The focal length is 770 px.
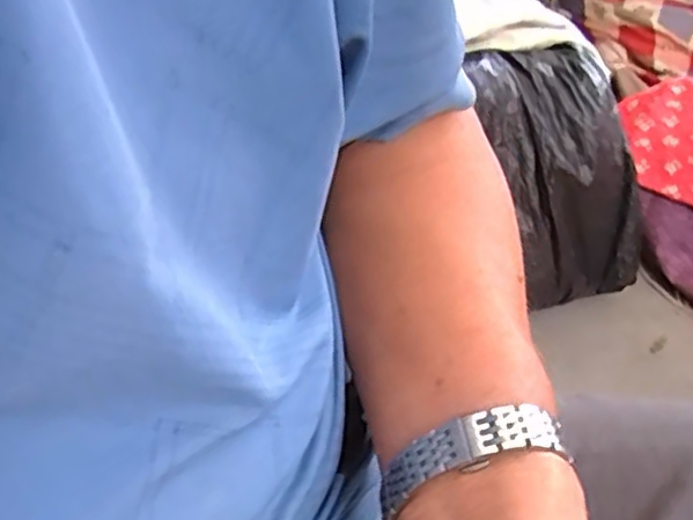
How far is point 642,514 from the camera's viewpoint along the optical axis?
30.7cm

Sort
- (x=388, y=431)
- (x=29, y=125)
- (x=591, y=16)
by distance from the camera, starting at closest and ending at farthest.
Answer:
(x=29, y=125) → (x=388, y=431) → (x=591, y=16)

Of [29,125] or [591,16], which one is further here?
[591,16]

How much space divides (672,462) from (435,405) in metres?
0.13

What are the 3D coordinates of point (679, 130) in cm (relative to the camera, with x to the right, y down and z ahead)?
(51.0, -20.1, 112.0)

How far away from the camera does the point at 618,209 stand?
973 millimetres

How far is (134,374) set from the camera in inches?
7.82

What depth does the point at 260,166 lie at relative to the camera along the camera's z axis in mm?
232

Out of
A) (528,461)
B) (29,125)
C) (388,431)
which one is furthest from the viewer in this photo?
(388,431)

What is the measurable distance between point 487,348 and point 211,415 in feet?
0.30

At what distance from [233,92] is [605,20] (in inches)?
58.39

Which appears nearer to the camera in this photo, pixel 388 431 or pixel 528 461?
pixel 528 461

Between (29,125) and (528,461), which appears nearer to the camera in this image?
(29,125)

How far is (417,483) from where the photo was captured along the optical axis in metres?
0.23

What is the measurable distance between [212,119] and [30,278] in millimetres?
65

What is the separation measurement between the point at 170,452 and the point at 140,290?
5.1 cm

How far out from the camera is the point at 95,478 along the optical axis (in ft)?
0.67

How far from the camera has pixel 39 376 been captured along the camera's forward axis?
188mm

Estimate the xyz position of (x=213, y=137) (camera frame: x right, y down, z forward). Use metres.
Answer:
(-0.033, -0.032, 0.219)

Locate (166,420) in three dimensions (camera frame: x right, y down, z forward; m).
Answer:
(-0.046, 0.044, 0.216)

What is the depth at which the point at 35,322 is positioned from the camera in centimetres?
18.3

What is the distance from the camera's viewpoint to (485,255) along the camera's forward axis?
287 millimetres

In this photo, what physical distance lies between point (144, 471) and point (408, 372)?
9.3 centimetres
